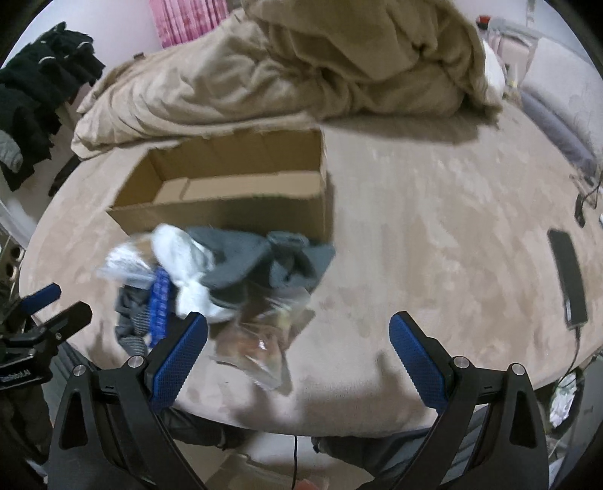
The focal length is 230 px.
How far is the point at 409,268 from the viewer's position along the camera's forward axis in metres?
0.208

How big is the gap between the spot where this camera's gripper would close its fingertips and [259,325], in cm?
6.3

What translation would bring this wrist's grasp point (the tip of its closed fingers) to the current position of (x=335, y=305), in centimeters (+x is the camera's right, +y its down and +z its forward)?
(3.2, 1.6, 7.3)

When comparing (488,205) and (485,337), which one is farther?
(488,205)

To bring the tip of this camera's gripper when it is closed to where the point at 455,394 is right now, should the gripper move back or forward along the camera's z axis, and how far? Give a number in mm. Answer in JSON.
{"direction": "back", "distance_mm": 79}

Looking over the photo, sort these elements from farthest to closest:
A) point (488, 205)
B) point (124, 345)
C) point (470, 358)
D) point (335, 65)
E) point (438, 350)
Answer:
point (335, 65)
point (488, 205)
point (124, 345)
point (470, 358)
point (438, 350)

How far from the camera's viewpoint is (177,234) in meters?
0.176

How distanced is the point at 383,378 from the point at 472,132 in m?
0.525

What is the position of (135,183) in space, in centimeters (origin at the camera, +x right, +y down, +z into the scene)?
(-22.3, -8.7, 25.4)

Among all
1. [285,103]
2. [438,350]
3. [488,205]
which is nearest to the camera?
[438,350]

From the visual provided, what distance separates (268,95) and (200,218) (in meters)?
0.289

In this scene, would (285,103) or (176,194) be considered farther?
(285,103)

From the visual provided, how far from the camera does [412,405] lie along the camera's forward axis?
0.148m

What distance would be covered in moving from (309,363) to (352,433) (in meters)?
0.080

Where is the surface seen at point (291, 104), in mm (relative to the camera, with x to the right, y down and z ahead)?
(-13, -263, 371)

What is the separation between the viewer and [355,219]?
0.251 metres

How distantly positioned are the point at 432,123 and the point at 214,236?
0.469m

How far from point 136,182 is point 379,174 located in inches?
13.16

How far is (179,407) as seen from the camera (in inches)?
7.00

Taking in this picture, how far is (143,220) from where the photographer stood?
0.708 feet

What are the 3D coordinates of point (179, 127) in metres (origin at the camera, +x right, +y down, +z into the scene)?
(-0.255, -0.256, 0.405)

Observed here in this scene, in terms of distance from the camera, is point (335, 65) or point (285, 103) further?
point (285, 103)

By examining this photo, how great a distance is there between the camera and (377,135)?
1.142ft

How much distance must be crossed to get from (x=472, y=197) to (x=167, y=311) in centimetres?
38.6

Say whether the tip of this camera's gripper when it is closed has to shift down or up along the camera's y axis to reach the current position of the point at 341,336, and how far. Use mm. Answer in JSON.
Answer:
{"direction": "down", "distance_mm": 41}

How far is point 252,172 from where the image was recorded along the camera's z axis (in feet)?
0.992

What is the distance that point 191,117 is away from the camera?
1.267 feet
